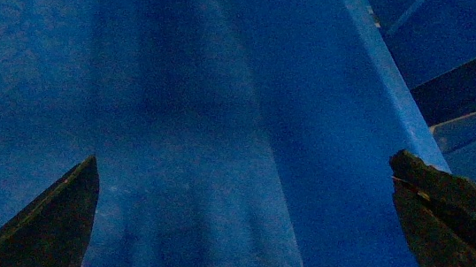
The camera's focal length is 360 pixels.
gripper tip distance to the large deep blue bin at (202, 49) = 0.341 m.
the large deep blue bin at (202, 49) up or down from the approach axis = Down.
